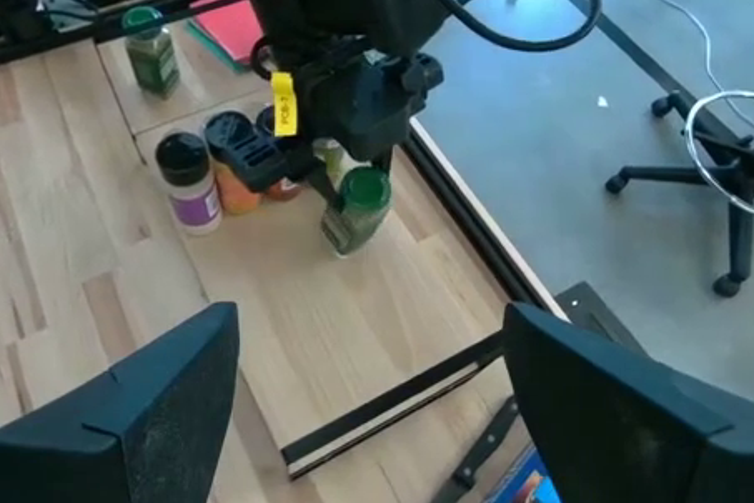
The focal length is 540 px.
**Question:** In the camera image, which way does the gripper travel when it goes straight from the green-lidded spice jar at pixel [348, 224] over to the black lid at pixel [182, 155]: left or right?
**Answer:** left

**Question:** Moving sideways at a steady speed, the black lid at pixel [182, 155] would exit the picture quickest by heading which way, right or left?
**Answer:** left

